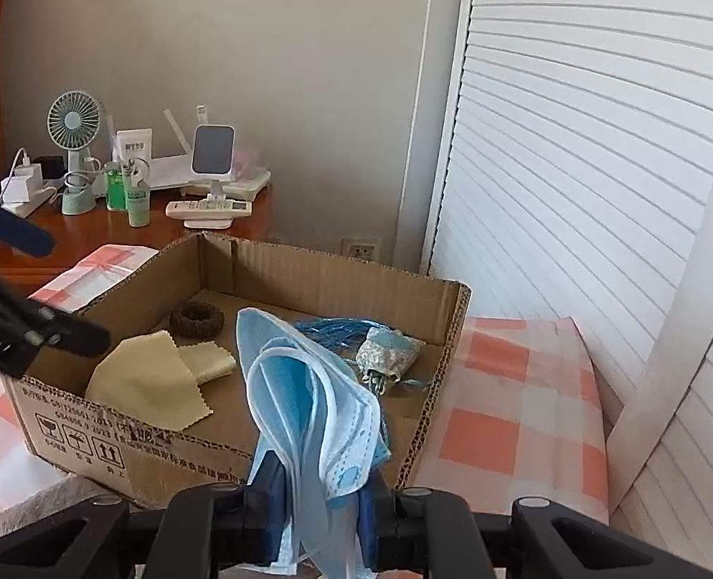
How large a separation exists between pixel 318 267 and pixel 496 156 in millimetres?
445

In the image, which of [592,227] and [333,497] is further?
[592,227]

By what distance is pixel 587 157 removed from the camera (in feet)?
1.73

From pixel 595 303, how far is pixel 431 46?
2.175ft

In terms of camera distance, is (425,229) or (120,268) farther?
(425,229)

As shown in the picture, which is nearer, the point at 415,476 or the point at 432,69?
the point at 415,476

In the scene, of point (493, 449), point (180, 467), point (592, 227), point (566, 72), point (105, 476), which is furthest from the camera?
point (566, 72)

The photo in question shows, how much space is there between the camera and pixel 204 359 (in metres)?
0.38

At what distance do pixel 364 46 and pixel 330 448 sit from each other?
981 mm

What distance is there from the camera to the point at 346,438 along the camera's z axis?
0.394 ft

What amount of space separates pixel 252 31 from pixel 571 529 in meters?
1.02

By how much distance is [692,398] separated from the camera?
1.016 feet

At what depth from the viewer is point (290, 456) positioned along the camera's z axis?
117 mm

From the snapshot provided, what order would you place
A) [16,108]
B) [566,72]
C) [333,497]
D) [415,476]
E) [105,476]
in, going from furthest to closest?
[16,108] > [566,72] > [415,476] > [105,476] > [333,497]

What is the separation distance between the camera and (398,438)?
1.128 feet

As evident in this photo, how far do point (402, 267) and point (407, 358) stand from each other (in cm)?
78.9

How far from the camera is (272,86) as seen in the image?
97.9 cm

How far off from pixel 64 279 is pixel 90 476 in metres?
0.31

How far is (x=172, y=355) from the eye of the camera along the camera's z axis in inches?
14.29

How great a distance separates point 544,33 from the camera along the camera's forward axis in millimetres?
607

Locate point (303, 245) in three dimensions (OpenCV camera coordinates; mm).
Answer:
(-115, -97, 1157)

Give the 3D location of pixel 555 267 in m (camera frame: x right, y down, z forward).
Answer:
(0.233, -0.029, 0.598)

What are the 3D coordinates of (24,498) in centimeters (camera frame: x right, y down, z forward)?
(-21.5, 13.2, 27.8)
